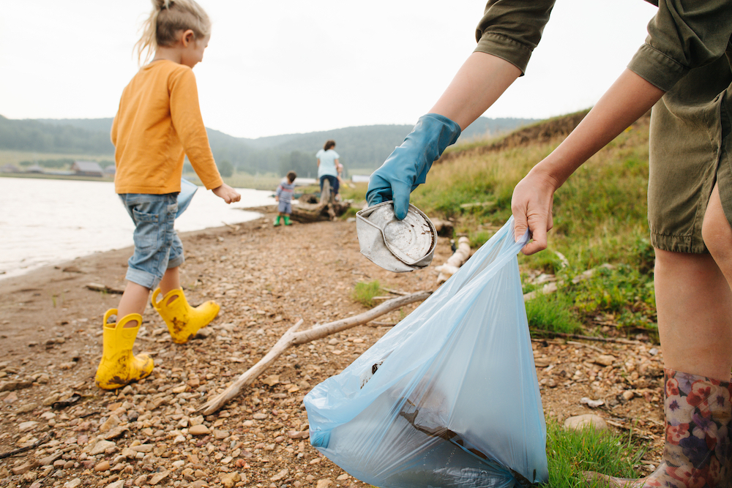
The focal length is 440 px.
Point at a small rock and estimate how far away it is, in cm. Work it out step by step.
Location: (585, 422)
Edge pixels: (564, 422), (605, 423)
Apparent span = sqrt((605 - 564)**2 + (423 - 422)**2) = 41 px
Real span ~ 9.2 cm
Depth = focal length * real span / apparent span = 440 * 9.2 / 41 = 98.7 cm
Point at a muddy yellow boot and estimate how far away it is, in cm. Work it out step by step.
Location: (121, 354)
Edge pixels: (116, 309), (119, 387)
Apparent span = sqrt((119 - 116)**2 + (387 - 309)**2) = 78 px
Real span ~ 21.5 cm
Depth = focal length * real span / apparent span = 440 * 21.5 / 78 = 121.3 cm
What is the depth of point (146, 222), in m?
1.26
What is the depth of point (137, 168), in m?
1.25
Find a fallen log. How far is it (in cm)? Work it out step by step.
Location: (304, 339)
Edge pixels: (198, 409), (429, 290)
Apparent span = sqrt((429 - 198)**2 + (409 - 290)**2) = 260 px
Real span ~ 73.4 cm
Depth = focal length * real span / apparent span = 440 * 73.4 / 260 = 124.2 cm
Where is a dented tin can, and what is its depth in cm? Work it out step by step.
Location: (396, 238)
Edge pixels: (356, 222), (434, 252)
Apparent span = sqrt((434 - 356)**2 + (252 - 222)**2) = 84 px
Real span ~ 14.2 cm
Depth = focal length * real span / apparent span = 440 * 14.2 / 84 = 74.4 cm
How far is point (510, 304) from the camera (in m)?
0.75
